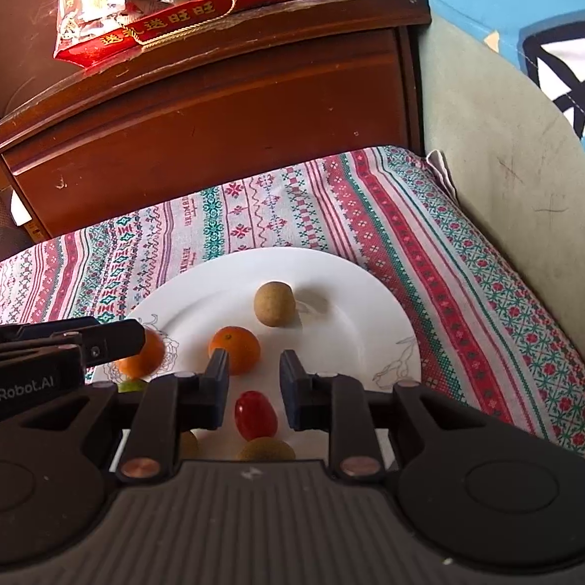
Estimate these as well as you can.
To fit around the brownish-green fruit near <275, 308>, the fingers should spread 1 inch.
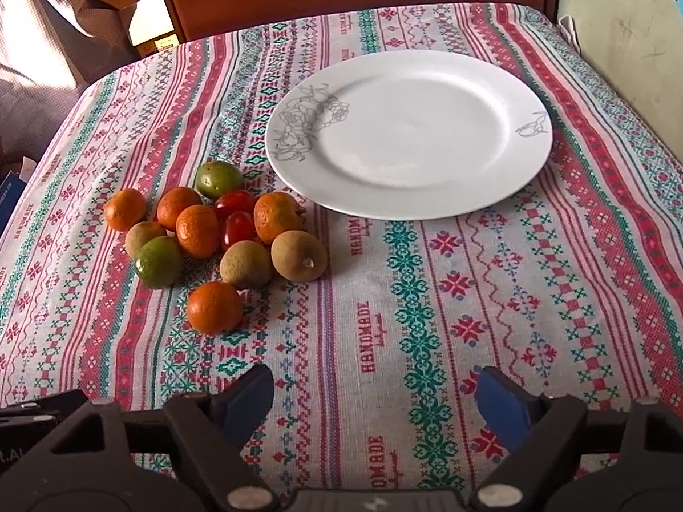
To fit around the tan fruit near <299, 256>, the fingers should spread 1 inch.
